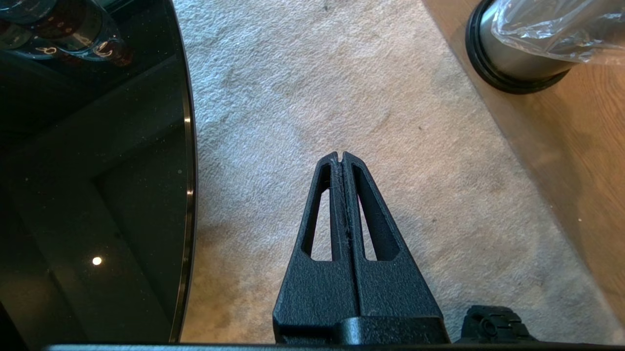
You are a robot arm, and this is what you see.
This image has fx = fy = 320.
For this photo, is point (94, 112) or point (351, 69) closer to the camera? Point (94, 112) is the nearer one.
Please report the distance between the lens and point (242, 180). I need it in centimeters. Roughly 64.3 centimetres from the viewpoint.
Which one is more in the foreground, the glossy black round tabletop seen at (93, 171) or point (404, 146)? The glossy black round tabletop seen at (93, 171) is the nearer one.
Depth to point (474, 262), please. I need it in centimeters. The camera is 64.4 centimetres from point (474, 262).
What's the z-distance of point (341, 42) from the camera? I need it in centimeters. I'd estimate 65.9 centimetres.
